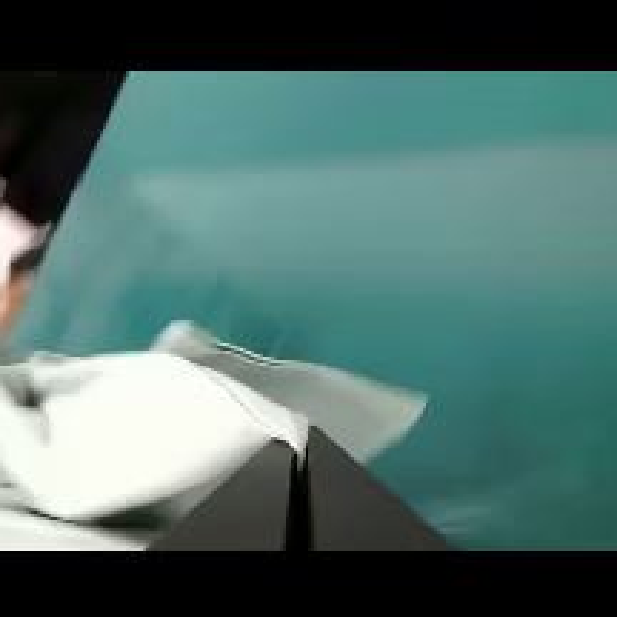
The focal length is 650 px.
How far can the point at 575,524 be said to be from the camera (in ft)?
1.484

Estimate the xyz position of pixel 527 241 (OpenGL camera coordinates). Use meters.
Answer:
(0.180, 0.055, -0.559)

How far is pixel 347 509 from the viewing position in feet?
0.394

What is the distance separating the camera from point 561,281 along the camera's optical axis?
1.742 feet

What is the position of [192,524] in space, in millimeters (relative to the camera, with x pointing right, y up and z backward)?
(-20, -37, -109)

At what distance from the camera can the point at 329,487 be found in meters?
0.132

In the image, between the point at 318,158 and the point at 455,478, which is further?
the point at 318,158

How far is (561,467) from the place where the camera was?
0.473 m

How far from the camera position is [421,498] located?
19.99 inches

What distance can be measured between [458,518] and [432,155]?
1.113 feet

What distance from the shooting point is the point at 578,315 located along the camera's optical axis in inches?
20.24

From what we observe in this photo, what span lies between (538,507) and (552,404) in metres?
0.077

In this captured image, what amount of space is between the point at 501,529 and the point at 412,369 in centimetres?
14.7

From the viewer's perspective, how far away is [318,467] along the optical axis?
0.143m

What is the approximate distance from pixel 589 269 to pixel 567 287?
0.066 feet

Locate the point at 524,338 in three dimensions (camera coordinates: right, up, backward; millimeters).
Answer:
(169, -24, -528)

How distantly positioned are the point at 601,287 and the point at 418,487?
8.10 inches

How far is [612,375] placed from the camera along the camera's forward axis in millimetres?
487

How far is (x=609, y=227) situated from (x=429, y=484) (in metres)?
0.243
